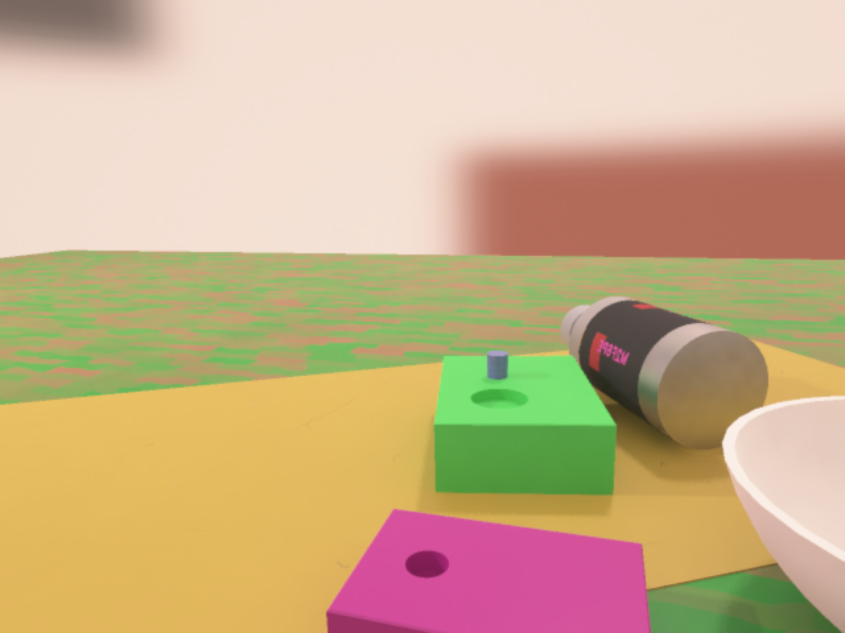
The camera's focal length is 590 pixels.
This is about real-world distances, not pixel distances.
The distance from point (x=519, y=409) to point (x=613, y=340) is 81 millimeters.
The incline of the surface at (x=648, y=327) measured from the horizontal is 31°.
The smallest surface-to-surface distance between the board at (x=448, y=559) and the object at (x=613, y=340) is 96 millimeters.
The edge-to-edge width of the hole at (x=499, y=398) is 24 millimeters.
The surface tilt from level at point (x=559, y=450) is 90°.
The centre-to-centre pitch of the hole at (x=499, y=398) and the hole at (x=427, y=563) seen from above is 100 millimeters.
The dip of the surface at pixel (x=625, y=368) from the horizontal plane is 80°.
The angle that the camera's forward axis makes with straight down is 78°.
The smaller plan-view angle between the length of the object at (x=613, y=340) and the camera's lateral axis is 79°.
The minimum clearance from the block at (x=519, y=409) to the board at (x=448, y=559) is 42 millimeters.
